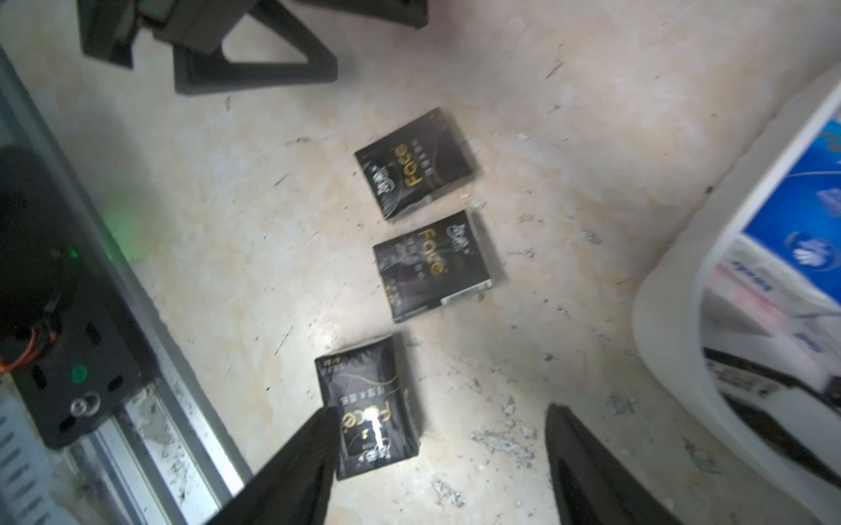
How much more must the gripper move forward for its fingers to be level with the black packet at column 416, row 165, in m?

0.12 meters.

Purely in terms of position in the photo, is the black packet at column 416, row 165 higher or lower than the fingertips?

Higher.

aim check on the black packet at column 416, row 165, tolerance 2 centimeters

No.

